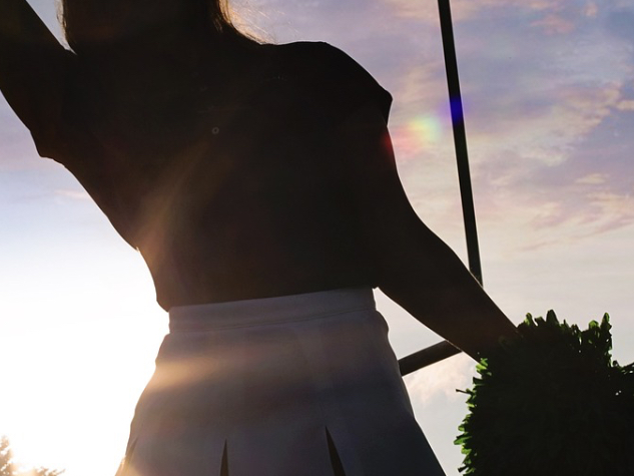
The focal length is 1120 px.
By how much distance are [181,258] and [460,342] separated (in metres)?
0.43

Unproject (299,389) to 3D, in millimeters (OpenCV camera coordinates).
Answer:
(-23, 196, 1464)

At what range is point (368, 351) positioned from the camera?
1.52 meters

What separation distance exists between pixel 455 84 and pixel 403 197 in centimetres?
103

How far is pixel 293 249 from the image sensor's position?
1.52m

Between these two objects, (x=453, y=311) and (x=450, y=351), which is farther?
(x=450, y=351)

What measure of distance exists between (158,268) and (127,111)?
25 cm

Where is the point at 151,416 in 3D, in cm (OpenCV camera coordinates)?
(-23, 25, 153)

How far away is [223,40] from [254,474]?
2.30 feet

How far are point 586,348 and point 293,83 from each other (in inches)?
21.8

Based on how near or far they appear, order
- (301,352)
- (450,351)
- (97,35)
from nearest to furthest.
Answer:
(301,352) < (97,35) < (450,351)

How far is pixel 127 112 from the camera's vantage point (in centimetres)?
168

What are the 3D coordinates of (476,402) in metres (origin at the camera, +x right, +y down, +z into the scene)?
(0.22, 0.23, 1.60)

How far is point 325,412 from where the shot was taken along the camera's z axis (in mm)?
1454

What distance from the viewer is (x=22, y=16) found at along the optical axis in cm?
171

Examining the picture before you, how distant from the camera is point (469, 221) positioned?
2.55 m

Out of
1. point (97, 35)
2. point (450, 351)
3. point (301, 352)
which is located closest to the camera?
point (301, 352)

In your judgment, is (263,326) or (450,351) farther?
(450,351)

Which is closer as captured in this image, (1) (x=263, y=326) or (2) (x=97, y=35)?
(1) (x=263, y=326)

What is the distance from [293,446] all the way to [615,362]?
0.47 metres

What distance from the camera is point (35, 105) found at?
1.72m

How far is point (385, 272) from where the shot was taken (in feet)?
5.37

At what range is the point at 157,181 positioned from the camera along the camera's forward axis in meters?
1.62
